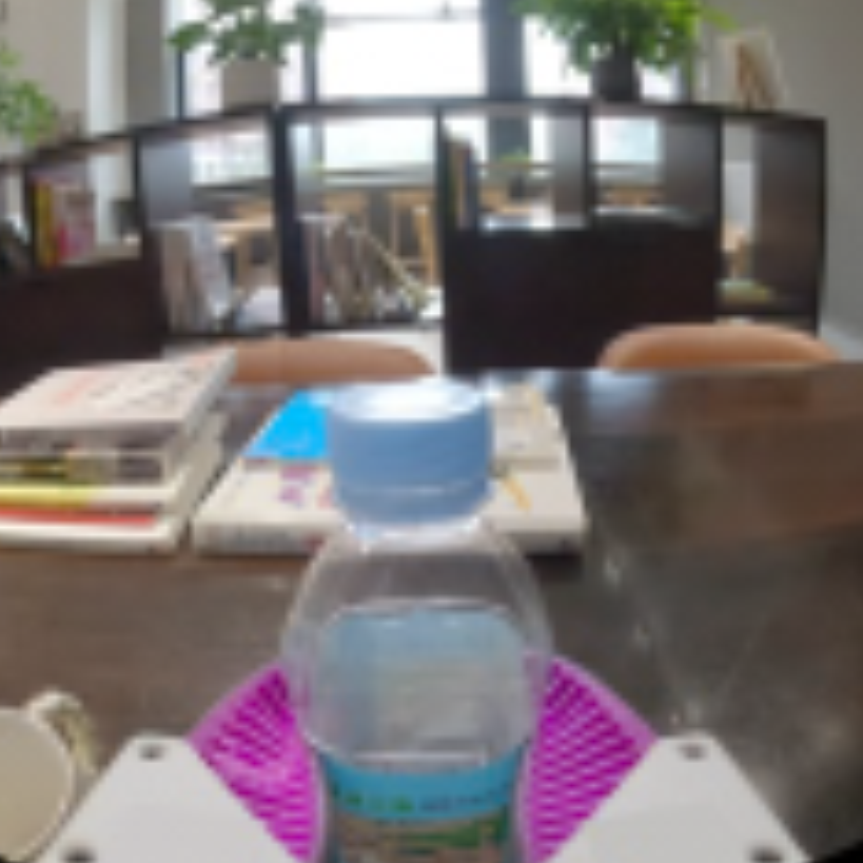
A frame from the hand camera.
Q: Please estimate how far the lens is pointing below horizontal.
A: 23 degrees
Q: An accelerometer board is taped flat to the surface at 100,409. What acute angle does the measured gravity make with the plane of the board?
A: 90 degrees
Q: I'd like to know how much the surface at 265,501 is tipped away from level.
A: 3 degrees
